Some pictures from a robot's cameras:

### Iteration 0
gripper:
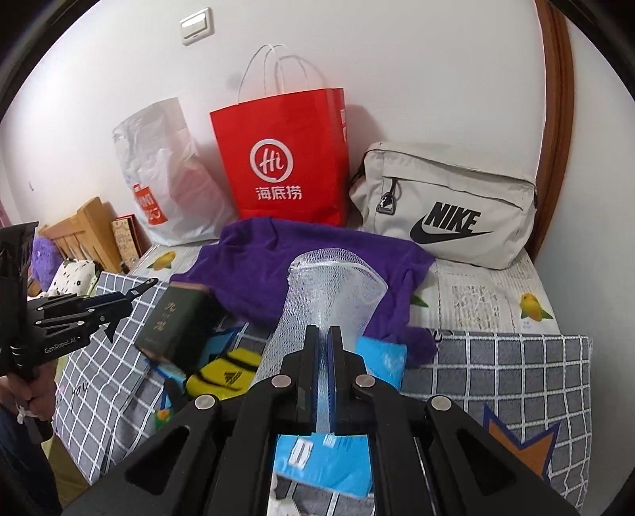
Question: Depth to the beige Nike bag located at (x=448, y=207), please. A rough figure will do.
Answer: Roughly 14 inches.

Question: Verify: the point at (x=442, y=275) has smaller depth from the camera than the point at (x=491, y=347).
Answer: No.

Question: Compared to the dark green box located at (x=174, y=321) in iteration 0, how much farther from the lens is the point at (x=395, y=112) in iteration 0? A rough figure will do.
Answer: Roughly 5 inches.


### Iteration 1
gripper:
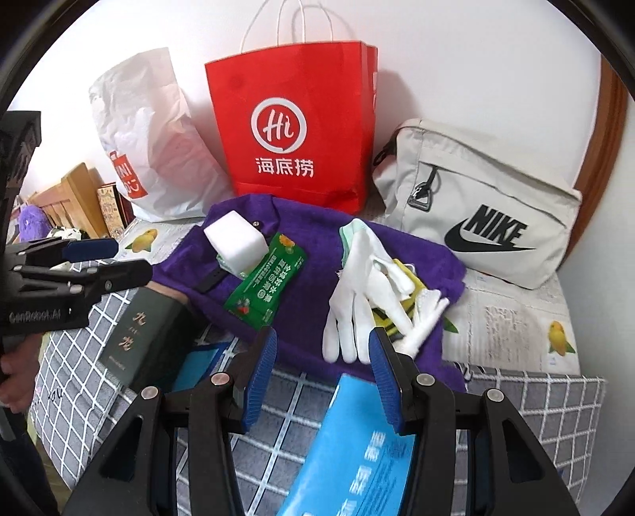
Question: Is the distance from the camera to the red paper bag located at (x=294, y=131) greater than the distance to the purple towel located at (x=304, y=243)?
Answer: No.

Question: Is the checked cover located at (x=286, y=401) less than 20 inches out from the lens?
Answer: Yes.

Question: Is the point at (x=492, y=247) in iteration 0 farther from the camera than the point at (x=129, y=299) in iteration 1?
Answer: Yes.

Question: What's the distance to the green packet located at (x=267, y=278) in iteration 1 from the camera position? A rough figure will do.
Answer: Roughly 11 inches.

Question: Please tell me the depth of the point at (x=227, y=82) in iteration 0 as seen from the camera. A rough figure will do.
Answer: Roughly 16 inches.

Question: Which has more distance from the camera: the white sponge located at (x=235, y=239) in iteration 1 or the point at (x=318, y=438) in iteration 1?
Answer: The white sponge located at (x=235, y=239) in iteration 1.

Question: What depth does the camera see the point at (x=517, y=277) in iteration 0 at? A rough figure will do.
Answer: Roughly 14 inches.

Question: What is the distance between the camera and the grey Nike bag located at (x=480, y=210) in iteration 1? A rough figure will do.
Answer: Roughly 10 inches.

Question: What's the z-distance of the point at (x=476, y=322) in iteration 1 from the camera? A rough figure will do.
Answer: Roughly 10 inches.

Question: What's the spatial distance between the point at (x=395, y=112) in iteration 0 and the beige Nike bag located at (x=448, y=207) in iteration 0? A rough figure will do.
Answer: Roughly 9 inches.

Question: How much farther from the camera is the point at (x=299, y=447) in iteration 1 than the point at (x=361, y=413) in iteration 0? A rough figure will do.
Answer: 5 inches.

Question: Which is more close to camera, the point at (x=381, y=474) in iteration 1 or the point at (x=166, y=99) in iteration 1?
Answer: The point at (x=381, y=474) in iteration 1.

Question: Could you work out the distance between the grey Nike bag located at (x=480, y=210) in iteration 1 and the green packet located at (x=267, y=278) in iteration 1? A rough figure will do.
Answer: Roughly 11 inches.

